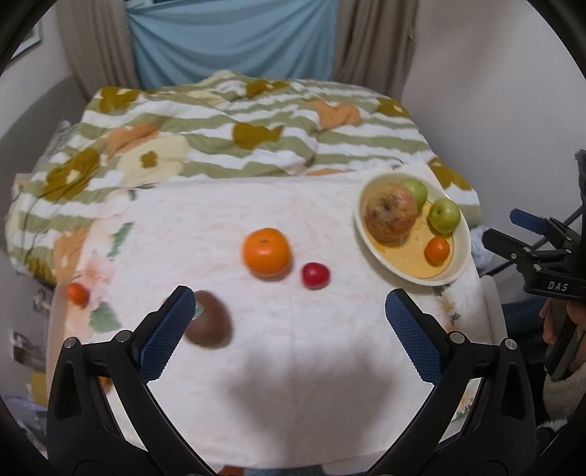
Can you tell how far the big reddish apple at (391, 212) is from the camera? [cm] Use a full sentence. The camera's distance to the big reddish apple at (391, 212) comes out to 25.8 cm.
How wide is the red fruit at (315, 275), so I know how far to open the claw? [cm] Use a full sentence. A gripper closing on the red fruit at (315, 275) needs an opening of about 3.4 cm.
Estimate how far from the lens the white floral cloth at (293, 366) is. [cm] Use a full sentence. The white floral cloth at (293, 366) is at a depth of 20.8 cm.
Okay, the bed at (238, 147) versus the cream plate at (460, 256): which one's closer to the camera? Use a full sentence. Comparing the bed at (238, 147) and the cream plate at (460, 256), the smaller distance from the camera belongs to the cream plate.
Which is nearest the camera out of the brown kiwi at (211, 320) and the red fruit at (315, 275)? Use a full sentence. Of the brown kiwi at (211, 320) and the red fruit at (315, 275), nearest the camera position is the brown kiwi.
